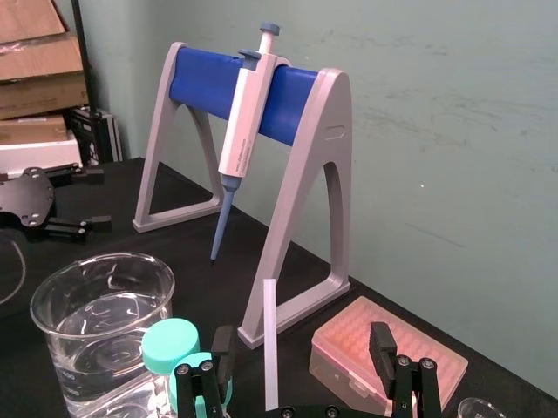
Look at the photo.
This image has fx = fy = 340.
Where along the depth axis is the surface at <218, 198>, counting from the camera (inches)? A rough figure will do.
Around 25 inches.
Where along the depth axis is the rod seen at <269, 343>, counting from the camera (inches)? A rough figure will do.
Around 7 inches.
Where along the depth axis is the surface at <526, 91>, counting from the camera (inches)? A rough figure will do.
Around 20 inches.
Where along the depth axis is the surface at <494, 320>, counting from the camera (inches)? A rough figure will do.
Around 25 inches.
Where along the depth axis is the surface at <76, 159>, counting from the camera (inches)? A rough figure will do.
Around 62 inches.
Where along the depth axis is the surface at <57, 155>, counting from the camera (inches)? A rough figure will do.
Around 60 inches.
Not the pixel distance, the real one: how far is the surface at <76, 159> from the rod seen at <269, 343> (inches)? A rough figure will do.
Estimated: 67 inches.
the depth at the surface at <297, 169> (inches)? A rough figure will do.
It's 12 inches away.
